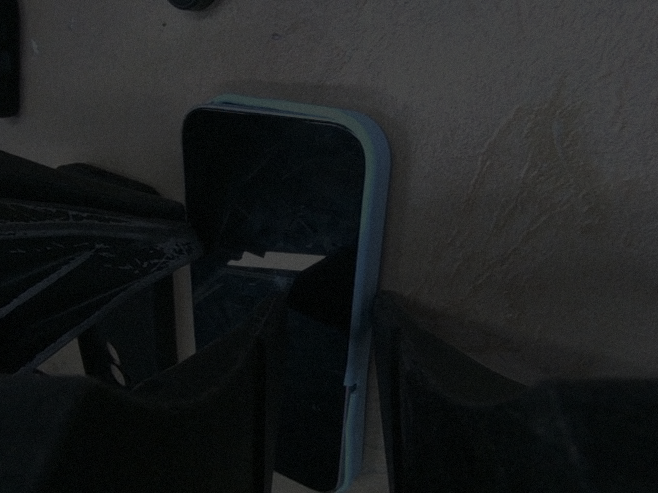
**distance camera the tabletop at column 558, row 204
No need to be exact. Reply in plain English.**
Around 11 cm.

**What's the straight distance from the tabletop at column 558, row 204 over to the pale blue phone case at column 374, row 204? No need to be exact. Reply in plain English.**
Estimated: 5 cm.

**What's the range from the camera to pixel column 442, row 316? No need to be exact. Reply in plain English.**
Pixel column 442, row 316 sits about 14 cm away.

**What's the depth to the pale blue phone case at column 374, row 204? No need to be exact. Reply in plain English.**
That's 13 cm.

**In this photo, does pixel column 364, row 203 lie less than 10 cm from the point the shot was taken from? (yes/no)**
no

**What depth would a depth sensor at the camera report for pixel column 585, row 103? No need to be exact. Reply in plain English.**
10 cm, roughly.

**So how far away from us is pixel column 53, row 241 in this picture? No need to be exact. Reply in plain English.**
It's about 13 cm away.

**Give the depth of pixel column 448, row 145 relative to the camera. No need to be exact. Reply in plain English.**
The depth is 12 cm.

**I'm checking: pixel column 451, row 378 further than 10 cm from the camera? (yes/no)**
no

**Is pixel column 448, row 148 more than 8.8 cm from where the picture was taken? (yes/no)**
yes

